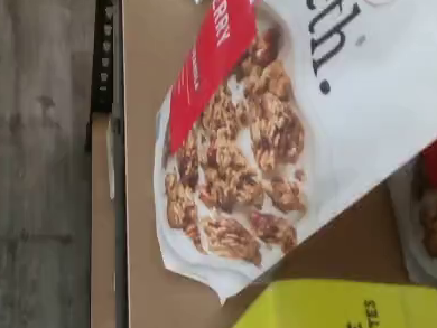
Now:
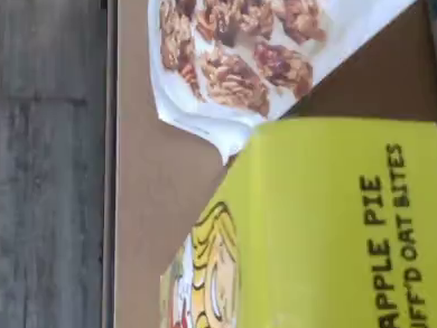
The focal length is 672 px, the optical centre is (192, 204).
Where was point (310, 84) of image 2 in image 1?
[295, 243]
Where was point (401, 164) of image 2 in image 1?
[375, 314]
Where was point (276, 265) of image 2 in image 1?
out of view
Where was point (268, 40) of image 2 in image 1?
[260, 210]
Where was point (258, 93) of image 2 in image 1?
[251, 248]
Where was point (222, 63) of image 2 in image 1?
[221, 225]
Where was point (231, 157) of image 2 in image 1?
[232, 300]
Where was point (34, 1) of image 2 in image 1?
[22, 148]
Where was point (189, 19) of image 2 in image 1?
[193, 190]
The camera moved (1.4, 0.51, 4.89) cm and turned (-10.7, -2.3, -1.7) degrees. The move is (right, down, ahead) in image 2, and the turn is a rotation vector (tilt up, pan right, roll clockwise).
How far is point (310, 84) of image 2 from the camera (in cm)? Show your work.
In image 1: (295, 243)
Lens distortion: small
Without the rotation = (295, 243) rotated by (10.7, 2.3, 1.7) degrees = (324, 120)
Disparity in y = 120 - 84 = 36 px
Pixels from centre = 120 - 204 = -84 px
Depth = (focal length * move down - pixels from centre * move ahead) / disparity = (672 * 0.51 - (-84) * 4.89) / 36 = (342.72 - (-410.76)) / 36 = 753.48 / 36 = 20.9 cm
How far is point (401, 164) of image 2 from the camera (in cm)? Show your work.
In image 1: (375, 314)
Lens distortion: small
Without the rotation = (375, 314) rotated by (10.7, 2.3, 1.7) degrees = (400, 194)
Disparity in y = 194 - 164 = 30 px
Pixels from centre = 194 - 204 = -10 px
Depth = (focal length * move down - pixels from centre * move ahead) / disparity = (672 * 0.51 - (-10) * 4.89) / 30 = (342.72 - (-48.9)) / 30 = 391.62 / 30 = 13.1 cm
